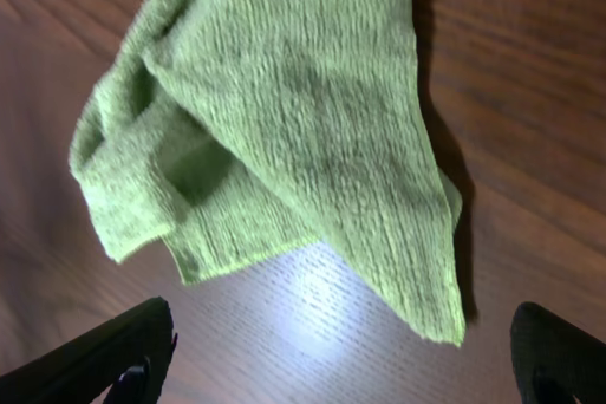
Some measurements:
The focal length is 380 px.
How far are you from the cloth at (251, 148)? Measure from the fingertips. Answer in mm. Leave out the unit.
101

